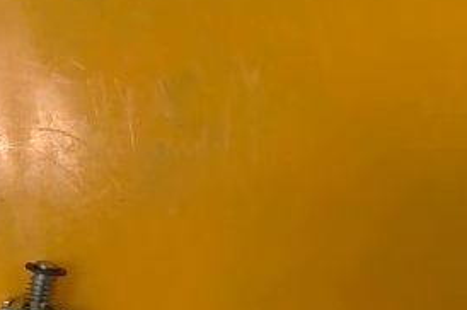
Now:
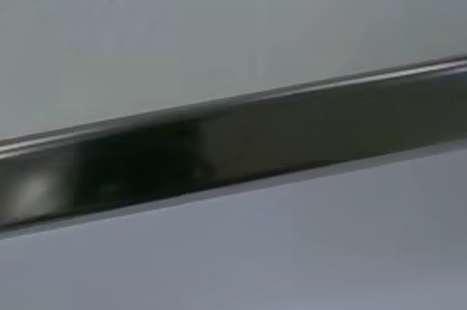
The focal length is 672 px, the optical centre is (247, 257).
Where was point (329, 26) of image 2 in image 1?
out of view
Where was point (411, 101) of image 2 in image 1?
out of view
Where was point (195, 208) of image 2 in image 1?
out of view
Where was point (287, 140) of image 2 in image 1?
out of view
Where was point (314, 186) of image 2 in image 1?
out of view
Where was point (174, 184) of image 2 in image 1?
out of view
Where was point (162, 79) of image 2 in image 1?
out of view
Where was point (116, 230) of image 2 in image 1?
out of view
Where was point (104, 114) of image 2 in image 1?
out of view
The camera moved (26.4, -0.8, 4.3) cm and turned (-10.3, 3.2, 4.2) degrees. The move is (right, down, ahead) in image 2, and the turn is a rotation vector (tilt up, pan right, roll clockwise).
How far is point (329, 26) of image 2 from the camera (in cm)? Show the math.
Match in image 1: out of view, so can't triangulate
Depth by eye ≈ 12.3 cm
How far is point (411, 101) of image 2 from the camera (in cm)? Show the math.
Match in image 1: out of view, so can't triangulate
Depth by eye ≈ 9.7 cm
